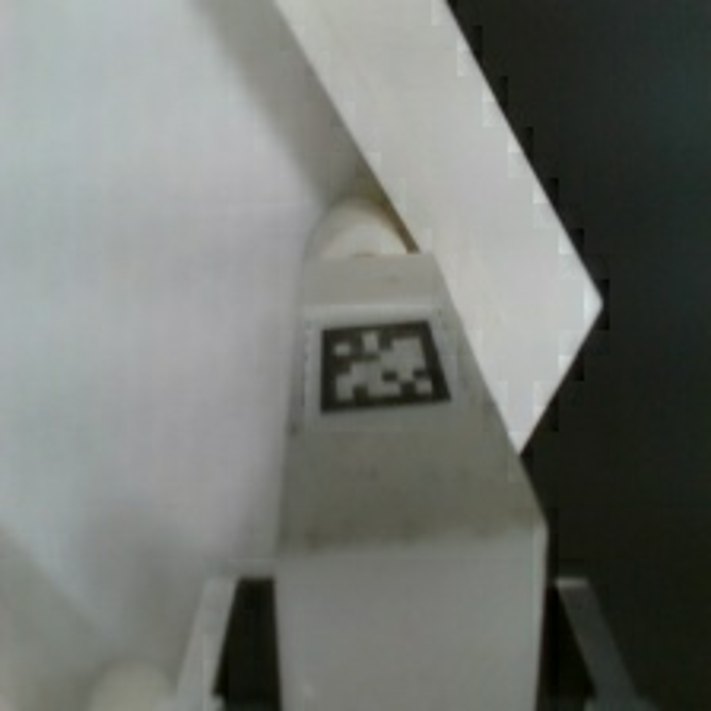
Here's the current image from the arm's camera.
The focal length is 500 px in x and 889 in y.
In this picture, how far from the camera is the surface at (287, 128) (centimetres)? The z-distance from the camera to the surface at (287, 128) is 14 centimetres.
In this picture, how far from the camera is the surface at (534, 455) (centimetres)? The z-distance from the camera to the surface at (534, 455) is 17 centimetres.
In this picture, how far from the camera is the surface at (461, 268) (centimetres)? The z-distance from the camera to the surface at (461, 268) is 13 centimetres.
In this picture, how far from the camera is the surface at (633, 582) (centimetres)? The z-distance from the camera to the surface at (633, 582) is 19 centimetres.
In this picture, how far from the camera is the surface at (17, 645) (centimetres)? The z-distance from the camera to the surface at (17, 645) is 17 centimetres.
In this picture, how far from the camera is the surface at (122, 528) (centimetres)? The z-distance from the camera to the surface at (122, 528) is 16 centimetres.
